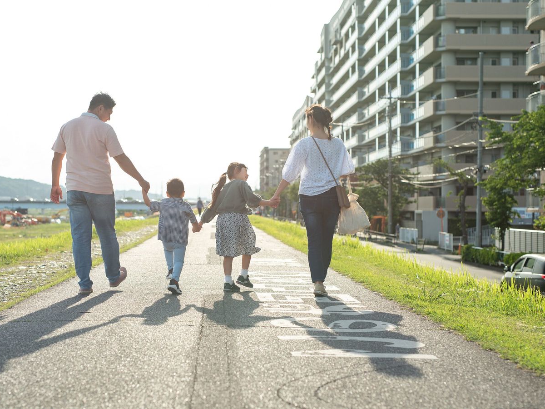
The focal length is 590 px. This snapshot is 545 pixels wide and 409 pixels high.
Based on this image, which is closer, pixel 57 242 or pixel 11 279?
pixel 11 279

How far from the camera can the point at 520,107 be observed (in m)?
52.3

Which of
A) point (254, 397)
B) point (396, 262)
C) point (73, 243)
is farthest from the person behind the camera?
point (396, 262)

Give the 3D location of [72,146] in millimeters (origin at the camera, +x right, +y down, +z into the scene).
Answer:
(-2063, -602, 6029)

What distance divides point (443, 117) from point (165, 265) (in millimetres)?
47737

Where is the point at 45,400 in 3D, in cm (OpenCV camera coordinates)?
(-102, 88, 261)

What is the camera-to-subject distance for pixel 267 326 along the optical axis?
4420mm

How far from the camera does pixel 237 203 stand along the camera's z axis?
7195mm

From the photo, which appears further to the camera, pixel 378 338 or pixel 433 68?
pixel 433 68

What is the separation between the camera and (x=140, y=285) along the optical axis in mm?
6910

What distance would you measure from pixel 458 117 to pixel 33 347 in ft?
177

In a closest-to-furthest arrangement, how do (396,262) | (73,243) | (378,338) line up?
1. (378,338)
2. (73,243)
3. (396,262)

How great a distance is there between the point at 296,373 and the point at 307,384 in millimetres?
193

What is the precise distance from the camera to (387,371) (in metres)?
3.23

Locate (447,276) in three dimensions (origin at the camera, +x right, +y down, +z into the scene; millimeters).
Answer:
(2405, 993, 8279)

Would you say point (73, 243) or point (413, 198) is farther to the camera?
point (413, 198)

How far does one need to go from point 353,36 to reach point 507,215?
1987 inches

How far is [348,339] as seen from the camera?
4.05 meters

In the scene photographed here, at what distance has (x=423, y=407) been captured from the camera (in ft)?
8.78

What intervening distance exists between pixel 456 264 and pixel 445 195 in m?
24.2

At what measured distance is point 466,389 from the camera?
2.97 m

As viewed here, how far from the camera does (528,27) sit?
113 ft

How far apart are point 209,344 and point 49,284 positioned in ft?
12.7
